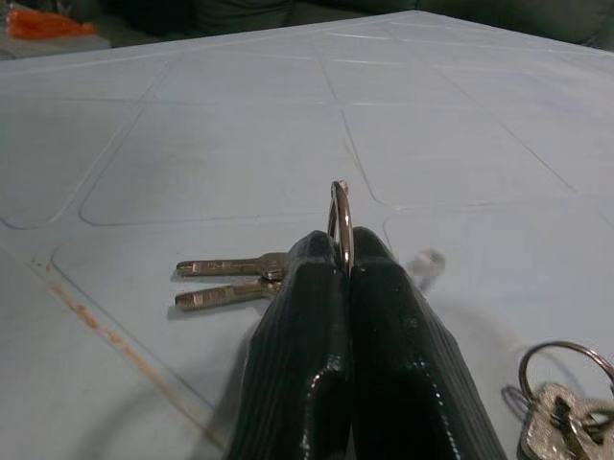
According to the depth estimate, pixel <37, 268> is 10.9 centimetres from the camera.
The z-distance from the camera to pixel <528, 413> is 9.3 centimetres.
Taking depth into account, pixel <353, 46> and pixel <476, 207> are 26.0 centimetres apart.
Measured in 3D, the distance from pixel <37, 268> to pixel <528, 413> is 13.4 centimetres.
